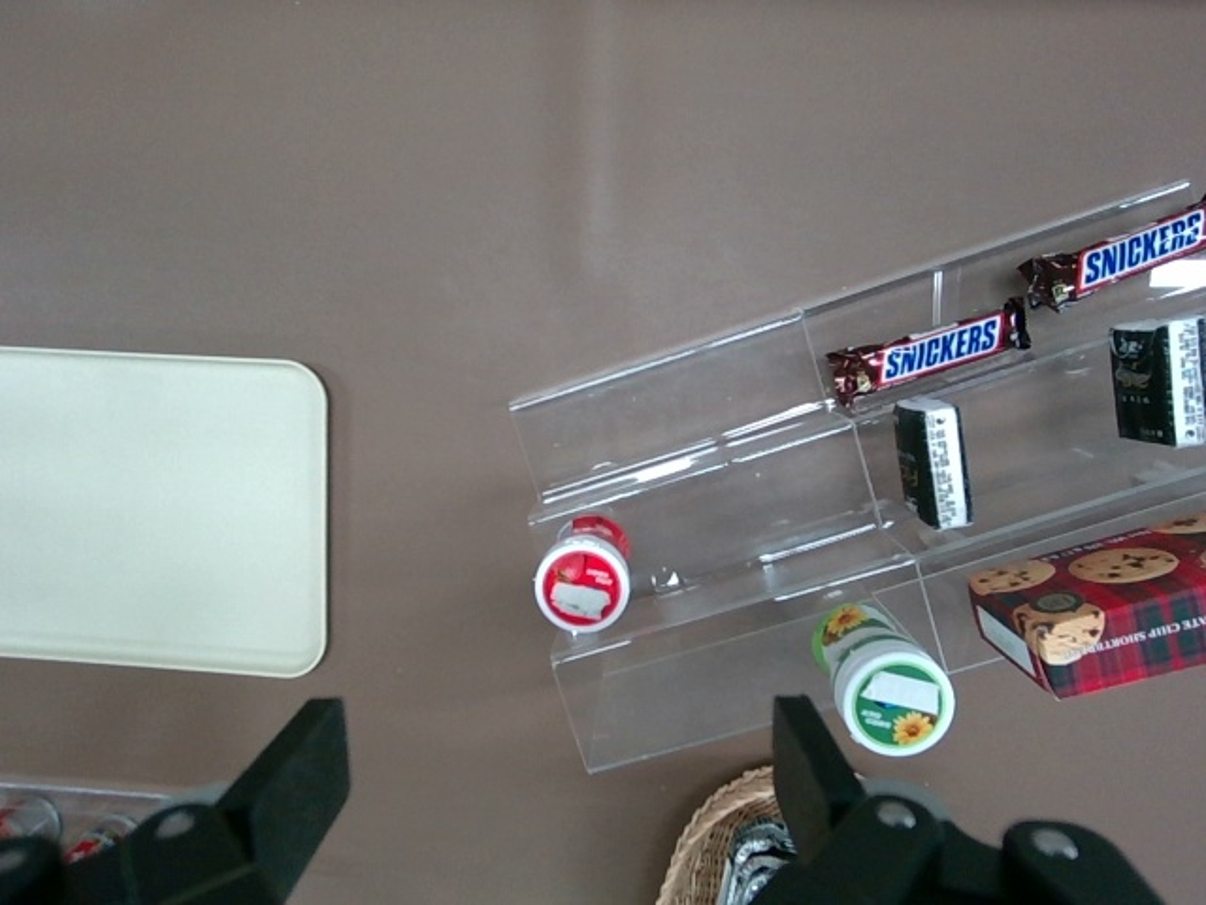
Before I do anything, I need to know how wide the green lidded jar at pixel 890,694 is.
roughly 48 mm
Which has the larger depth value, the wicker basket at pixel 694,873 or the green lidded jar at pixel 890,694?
the wicker basket
